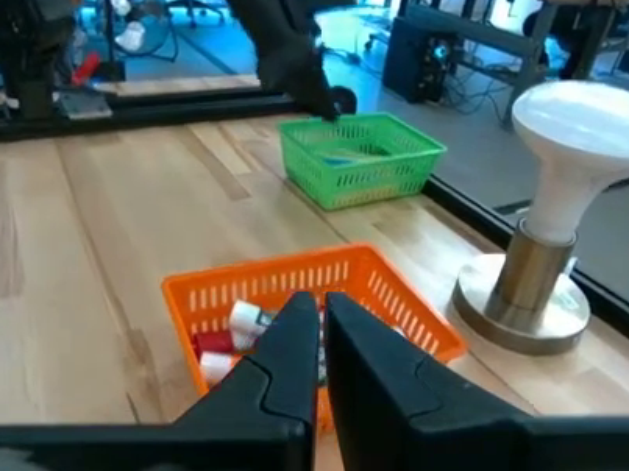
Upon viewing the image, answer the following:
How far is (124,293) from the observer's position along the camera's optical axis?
0.38m

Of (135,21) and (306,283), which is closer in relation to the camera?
(306,283)

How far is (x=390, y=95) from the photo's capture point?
3.62m

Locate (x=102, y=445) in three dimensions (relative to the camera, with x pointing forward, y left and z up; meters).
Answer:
(0.033, 0.014, -0.014)

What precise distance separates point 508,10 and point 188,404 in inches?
154.01

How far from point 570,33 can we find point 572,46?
9.6 cm

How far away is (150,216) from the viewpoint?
46.7 cm

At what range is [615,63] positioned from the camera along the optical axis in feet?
14.33

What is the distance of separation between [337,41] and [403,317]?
14.863 feet

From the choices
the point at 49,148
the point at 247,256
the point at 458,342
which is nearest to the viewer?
the point at 458,342

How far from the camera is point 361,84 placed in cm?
376.8

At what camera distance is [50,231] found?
425 mm

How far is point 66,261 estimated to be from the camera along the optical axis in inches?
15.61

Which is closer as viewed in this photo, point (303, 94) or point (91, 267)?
point (91, 267)

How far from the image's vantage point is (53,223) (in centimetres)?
43.7

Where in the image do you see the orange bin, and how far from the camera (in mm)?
(317, 275), 359 mm

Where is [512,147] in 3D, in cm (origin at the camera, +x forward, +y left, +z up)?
(309.4, -117.4, 52.6)

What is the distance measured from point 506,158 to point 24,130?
2795 millimetres
